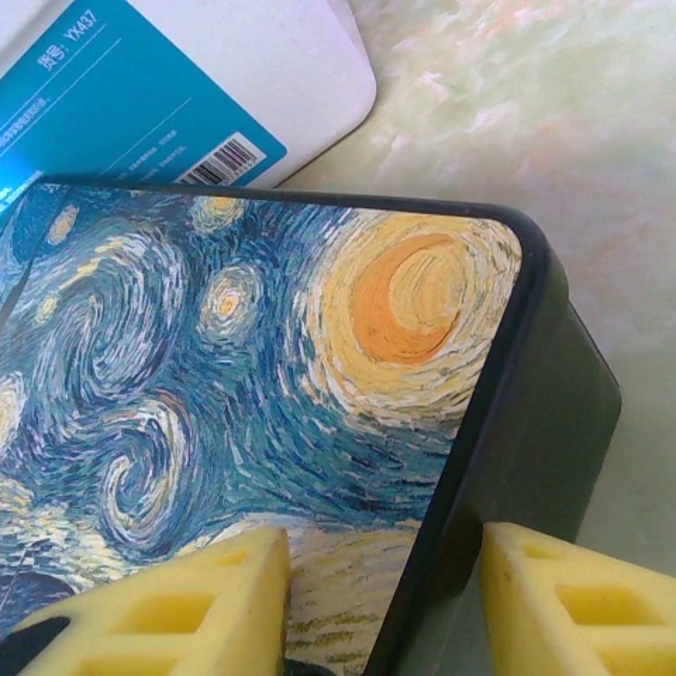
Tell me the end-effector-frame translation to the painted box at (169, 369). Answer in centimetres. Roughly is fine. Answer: Left by 5 cm, then up by 1 cm, then forward by 5 cm
